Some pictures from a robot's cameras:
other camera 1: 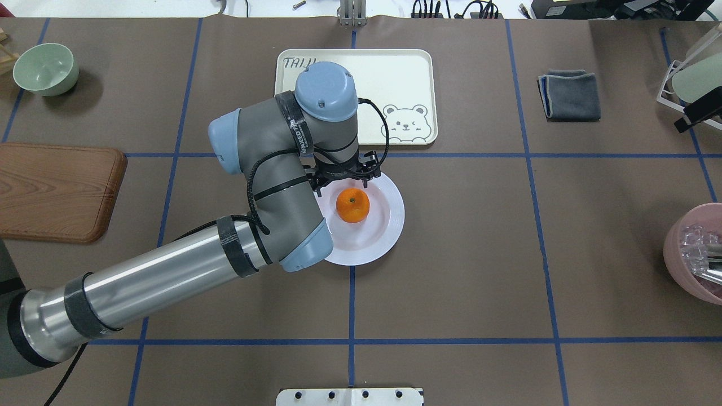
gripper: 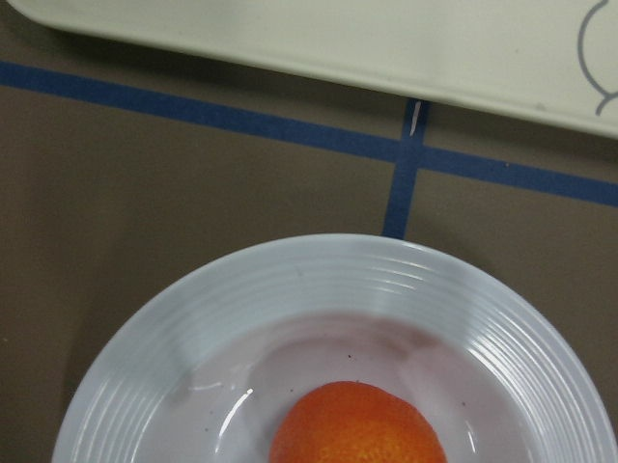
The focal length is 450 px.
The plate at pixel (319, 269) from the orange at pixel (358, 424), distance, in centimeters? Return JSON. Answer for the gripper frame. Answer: {"value_cm": 5.5}
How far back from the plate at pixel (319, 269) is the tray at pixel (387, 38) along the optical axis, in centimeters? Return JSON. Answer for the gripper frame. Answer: {"value_cm": 2.9}
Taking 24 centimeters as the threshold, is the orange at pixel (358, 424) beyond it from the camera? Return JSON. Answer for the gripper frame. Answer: {"value": false}
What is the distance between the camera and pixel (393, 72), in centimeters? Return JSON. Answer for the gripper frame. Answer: {"value_cm": 19.0}
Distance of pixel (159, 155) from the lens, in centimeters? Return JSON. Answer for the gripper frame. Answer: {"value_cm": 19.5}
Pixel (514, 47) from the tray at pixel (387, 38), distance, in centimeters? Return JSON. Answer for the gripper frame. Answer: {"value_cm": 5.6}
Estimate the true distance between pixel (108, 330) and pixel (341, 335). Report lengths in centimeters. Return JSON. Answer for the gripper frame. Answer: {"value_cm": 10.2}
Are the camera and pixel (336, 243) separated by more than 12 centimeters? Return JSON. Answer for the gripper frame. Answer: {"value": true}
